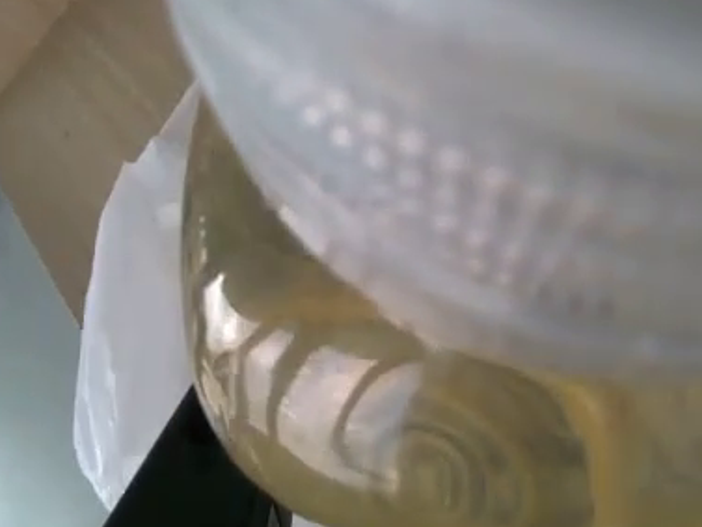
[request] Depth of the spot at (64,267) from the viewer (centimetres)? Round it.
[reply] 43
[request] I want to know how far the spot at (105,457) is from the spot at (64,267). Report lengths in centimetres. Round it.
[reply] 29
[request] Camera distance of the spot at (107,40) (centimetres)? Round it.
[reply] 51
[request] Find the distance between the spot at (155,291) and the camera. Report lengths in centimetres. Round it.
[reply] 22
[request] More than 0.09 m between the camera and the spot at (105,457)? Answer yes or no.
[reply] Yes
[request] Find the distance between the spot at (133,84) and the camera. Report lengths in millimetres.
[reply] 472
